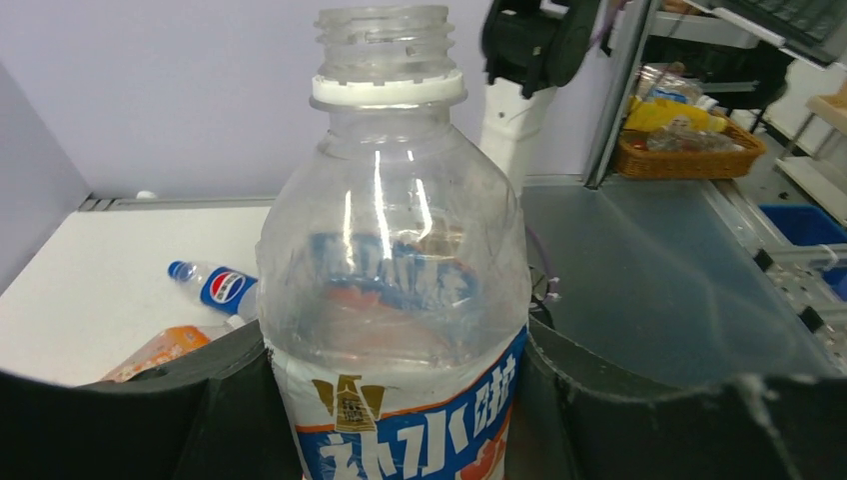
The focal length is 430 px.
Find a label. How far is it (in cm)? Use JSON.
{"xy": [228, 284], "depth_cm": 63.8}
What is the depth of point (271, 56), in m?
0.716
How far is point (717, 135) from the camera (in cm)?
86.1
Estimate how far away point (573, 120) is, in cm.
81.2
